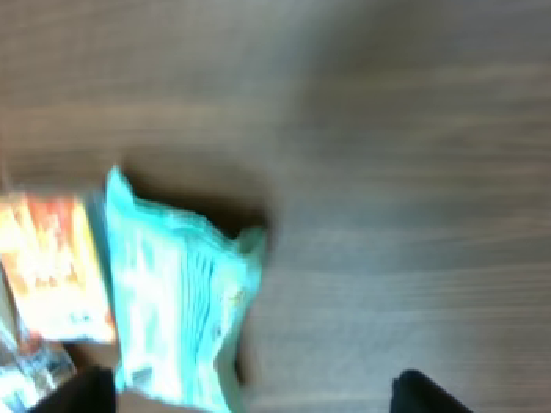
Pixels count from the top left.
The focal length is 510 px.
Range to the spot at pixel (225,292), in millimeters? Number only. 212
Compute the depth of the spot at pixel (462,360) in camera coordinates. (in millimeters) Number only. 247
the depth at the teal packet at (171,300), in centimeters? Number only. 22.7
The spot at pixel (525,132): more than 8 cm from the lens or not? Yes
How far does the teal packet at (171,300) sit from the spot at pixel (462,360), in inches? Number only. 5.6
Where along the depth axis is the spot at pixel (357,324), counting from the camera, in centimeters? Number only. 24.8
